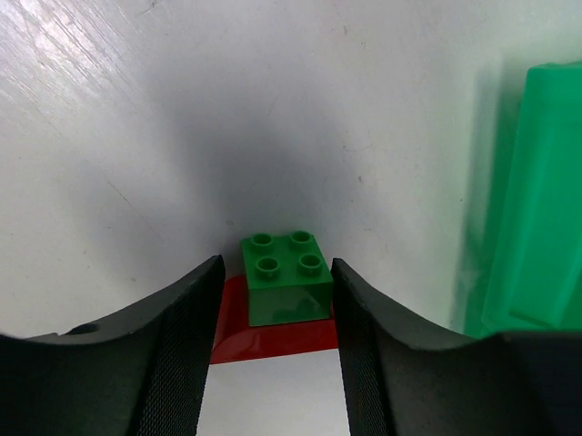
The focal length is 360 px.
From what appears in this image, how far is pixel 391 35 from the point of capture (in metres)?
0.12

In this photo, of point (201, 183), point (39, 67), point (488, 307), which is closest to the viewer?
point (39, 67)

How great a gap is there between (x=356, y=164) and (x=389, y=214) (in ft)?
0.10

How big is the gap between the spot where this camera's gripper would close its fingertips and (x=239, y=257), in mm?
17

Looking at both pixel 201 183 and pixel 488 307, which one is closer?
pixel 201 183

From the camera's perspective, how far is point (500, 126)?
0.14m

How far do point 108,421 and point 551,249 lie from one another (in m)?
0.15

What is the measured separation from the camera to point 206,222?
0.466 ft

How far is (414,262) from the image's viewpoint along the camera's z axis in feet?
0.58

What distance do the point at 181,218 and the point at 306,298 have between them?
5.7 centimetres

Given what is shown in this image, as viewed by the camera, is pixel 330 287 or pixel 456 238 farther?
pixel 456 238

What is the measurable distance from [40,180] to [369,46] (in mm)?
121

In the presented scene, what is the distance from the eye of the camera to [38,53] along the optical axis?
0.10m

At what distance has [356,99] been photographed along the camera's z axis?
12.8cm

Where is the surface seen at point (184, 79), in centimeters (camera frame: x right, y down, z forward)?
(-3.4, -4.5, 11.3)

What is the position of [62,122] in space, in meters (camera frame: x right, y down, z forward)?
(-0.073, -0.032, 0.113)

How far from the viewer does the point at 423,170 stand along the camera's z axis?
5.87 inches

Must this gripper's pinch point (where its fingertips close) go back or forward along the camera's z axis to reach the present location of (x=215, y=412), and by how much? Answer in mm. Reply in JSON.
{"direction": "forward", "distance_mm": 61}

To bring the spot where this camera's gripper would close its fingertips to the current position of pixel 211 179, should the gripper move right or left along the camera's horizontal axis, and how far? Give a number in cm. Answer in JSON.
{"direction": "left", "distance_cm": 2.3}

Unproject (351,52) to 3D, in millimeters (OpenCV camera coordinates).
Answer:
(21, -57, 119)

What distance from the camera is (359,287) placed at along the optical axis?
0.11m

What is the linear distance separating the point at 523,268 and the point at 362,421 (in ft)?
0.34

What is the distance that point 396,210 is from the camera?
0.516ft

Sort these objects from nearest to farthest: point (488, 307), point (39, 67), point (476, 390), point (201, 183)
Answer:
1. point (476, 390)
2. point (39, 67)
3. point (201, 183)
4. point (488, 307)

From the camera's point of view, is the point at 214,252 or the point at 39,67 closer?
the point at 39,67

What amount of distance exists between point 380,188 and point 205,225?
0.243ft

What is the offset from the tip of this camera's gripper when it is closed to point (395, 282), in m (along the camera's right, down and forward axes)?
(0.060, 0.014, 0.032)
